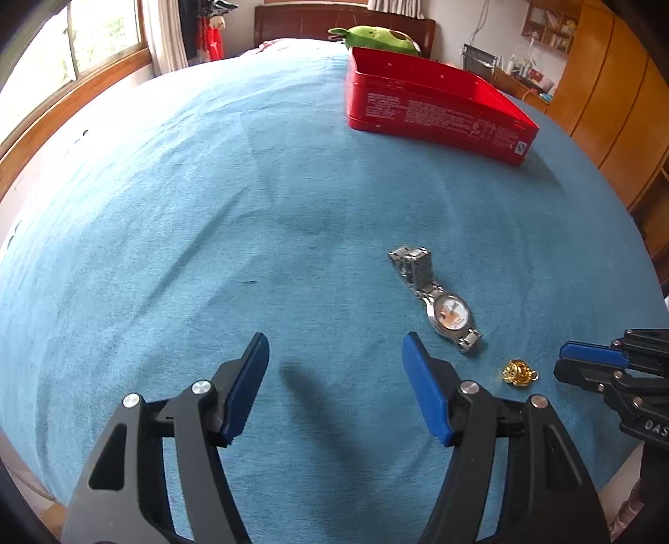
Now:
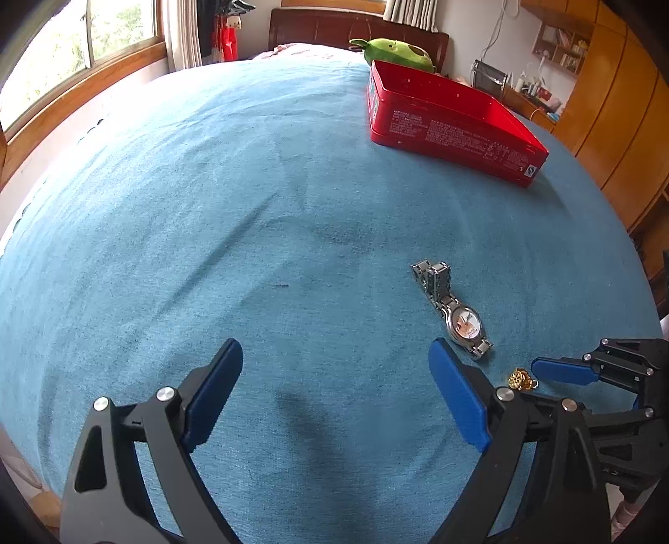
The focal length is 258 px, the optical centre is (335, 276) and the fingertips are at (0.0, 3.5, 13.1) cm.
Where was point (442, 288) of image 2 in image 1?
[422, 276]
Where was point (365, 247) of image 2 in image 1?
[338, 236]
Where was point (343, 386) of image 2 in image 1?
[314, 385]
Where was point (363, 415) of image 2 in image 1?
[337, 416]
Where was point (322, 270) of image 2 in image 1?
[292, 263]
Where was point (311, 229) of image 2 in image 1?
[281, 221]
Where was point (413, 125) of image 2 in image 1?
[391, 107]
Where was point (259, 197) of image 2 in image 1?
[230, 193]
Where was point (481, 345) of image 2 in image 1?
[468, 336]
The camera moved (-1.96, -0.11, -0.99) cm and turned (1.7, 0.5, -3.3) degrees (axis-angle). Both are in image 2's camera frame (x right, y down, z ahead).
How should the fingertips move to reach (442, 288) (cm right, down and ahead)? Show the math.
Match in image 1: (422, 276)
Lens distortion: too large to triangulate
Depth by eye ≈ 16.4 cm
Right of the camera ≈ 7.2 cm
Down from the camera ≈ 0.9 cm
From the fingertips = (right, down, depth) − fingertips = (7.2, 0.9, 16.4) − (0.0, 3.5, 13.1) = (7.2, -2.6, 3.3) cm
Would the fingertips close on that exact spot? no
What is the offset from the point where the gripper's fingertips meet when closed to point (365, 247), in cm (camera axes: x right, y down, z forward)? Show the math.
Match in image 1: (338, 236)
Lens distortion: small
With the camera's turn undone = (338, 236) rotated by (-1.7, -0.5, 3.3) degrees = (338, 244)
Shift in x = 338 − 365 = -27 px
Pixels from centre = 338 − 335 = 3 px
Depth = (focal length × move right − pixels from centre × move ahead) / shift = (258 × (-1.96) − 3 × (-0.99)) / (-27) = (-505.68 − (-2.97)) / (-27) = -502.71 / (-27) = 18.6 cm
Right of the camera = (x − centre x) × depth / focal length = (365 − 335) × 18.6 / 258 = 2.2 cm
Down from the camera = (y − centre y) × depth / focal length = (247 − 276) × 18.6 / 258 = -2.1 cm
From the fingertips = (right, down, depth) − fingertips = (2.2, -2.1, 18.6) − (0.0, 3.5, 13.1) = (2.2, -5.6, 5.5) cm
Would the fingertips close on that exact spot? no
